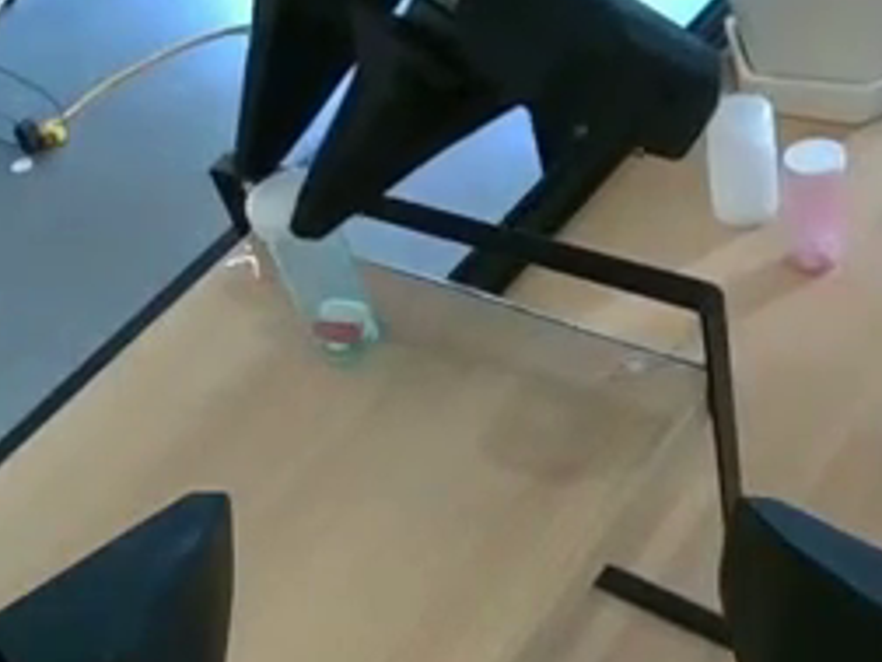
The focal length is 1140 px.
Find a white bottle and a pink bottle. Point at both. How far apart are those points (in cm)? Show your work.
White bottle: pixel (733, 166), depth: about 57.2 cm
Pink bottle: pixel (810, 159), depth: about 52.5 cm
Gap in the image plane: about 2.2 cm
Depth gap = 57.2 - 52.5 = 4.7 cm
Total distance = sqrt(gap in the image plane^2 + depth gap^2) = sqrt(2.2^2 + 4.7^2) = 5.2 cm
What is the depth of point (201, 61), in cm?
286.6
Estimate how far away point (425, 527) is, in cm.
32.2
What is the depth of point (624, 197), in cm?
63.6
